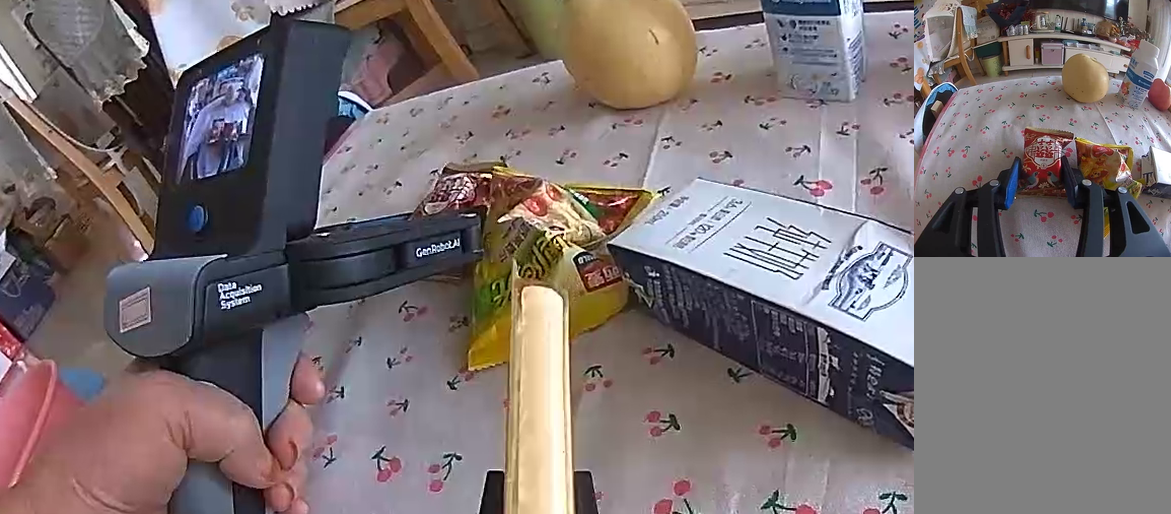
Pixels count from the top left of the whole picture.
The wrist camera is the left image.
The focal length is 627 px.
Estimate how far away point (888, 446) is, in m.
0.167
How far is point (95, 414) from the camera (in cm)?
16.0
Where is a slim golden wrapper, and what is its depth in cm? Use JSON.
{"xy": [540, 456], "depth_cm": 9.2}
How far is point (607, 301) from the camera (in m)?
0.243
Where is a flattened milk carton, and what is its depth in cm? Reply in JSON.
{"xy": [819, 304], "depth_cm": 16.9}
